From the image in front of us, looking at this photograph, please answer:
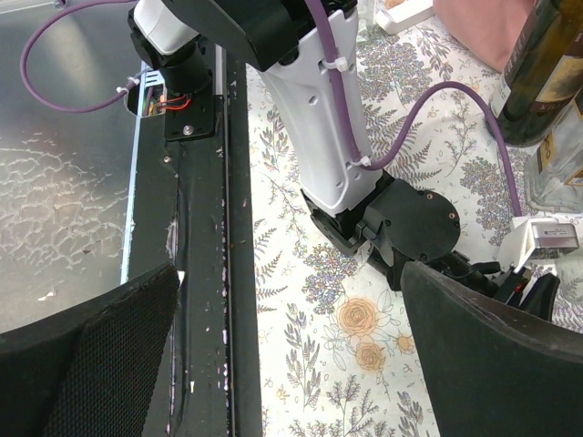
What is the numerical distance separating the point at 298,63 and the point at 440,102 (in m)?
0.35

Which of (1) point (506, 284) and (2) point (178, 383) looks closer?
(1) point (506, 284)

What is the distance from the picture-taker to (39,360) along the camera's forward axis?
0.07m

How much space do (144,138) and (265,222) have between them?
0.22 m

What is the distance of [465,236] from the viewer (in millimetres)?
435

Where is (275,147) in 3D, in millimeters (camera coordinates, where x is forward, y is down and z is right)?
(519, -93, -21)

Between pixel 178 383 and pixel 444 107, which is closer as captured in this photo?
pixel 178 383

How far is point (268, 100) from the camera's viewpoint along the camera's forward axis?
0.55 m

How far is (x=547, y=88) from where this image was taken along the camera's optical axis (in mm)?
376

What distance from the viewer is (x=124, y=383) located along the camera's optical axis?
0.10 metres

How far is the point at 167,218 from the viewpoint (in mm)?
495

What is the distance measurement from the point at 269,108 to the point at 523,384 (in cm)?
51.4

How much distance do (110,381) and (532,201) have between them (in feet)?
1.51

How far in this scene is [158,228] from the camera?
0.49 m

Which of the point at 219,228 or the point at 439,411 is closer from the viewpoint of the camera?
the point at 439,411

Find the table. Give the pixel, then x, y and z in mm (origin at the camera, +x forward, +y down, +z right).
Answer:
[278, 238], at (467, 23, -16)

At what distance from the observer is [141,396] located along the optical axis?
11.4 cm

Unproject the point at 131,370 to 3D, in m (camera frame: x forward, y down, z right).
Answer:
(0.107, 0.042, -0.044)
